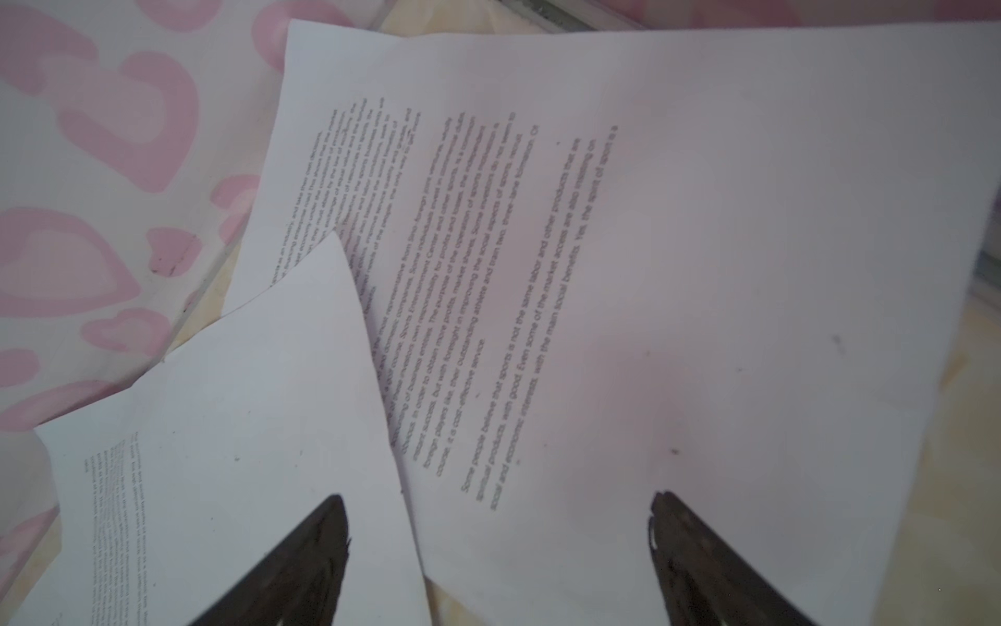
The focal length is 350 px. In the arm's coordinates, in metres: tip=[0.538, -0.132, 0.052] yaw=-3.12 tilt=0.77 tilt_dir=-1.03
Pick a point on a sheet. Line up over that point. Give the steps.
Sheet: at (658, 233)
Spot straight below the gripper: (536, 481)
Error right in the picture ≈ 0.047 m
Error up in the picture ≈ 0.080 m
Picture right, in the arm's axes = (cos(yaw), sin(yaw)) = (cos(-3.12), sin(-3.12)) = (-1.000, -0.022)
Picture up, in the arm's axes = (-sin(yaw), cos(yaw)) = (0.022, -1.000)
Move = error right × picture right + error up × picture up = 0.047 × (-1.000, -0.022) + 0.080 × (0.022, -1.000) = (-0.045, -0.081) m
New position = tip + move = (0.538, -0.132) + (-0.045, -0.081) = (0.493, -0.213) m
Length of the move = √((-0.045)² + (-0.081)²) = 0.093 m
Lined up before moving (within 0.02 m)? 0.093 ≥ 0.02, so no
